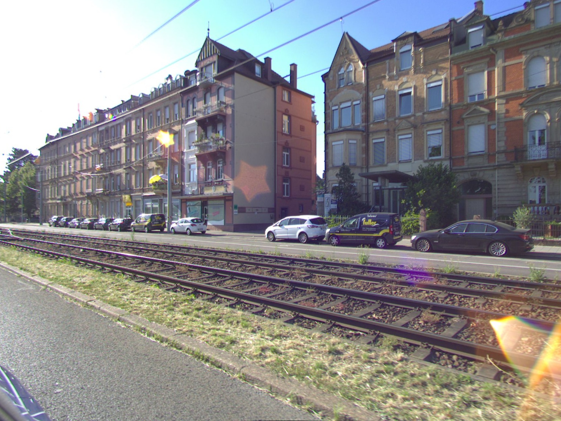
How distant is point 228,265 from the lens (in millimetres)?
11135

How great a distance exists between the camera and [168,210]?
1672 inches

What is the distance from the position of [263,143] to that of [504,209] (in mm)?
22304

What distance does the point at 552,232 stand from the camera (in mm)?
17903

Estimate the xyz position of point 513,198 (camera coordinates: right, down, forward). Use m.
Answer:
(15.37, -0.79, 22.79)

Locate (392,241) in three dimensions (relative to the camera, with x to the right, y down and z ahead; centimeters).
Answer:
(573, 156, 1783)

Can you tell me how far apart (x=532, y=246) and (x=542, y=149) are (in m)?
11.7

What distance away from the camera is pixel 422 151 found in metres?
27.1

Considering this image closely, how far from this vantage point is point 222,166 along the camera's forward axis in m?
34.4

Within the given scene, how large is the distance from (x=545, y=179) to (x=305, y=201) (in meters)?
23.4

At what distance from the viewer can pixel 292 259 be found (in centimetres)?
1264

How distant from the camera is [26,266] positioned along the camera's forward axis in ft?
33.7

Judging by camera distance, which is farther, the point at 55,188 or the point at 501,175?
the point at 55,188

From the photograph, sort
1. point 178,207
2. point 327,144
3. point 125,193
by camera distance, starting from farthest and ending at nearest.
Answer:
point 125,193, point 178,207, point 327,144

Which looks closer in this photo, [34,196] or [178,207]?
[178,207]

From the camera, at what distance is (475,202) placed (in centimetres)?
2472

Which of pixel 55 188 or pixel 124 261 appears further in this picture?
pixel 55 188

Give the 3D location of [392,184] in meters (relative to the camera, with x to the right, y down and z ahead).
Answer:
(9.18, -2.07, 28.60)

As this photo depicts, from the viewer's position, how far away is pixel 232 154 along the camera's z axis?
110 feet

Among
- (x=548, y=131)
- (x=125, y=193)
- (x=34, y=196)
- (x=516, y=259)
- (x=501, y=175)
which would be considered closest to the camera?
(x=516, y=259)

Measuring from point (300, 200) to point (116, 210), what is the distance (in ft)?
93.4

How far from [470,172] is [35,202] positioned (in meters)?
86.4

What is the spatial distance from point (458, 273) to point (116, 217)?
2003 inches
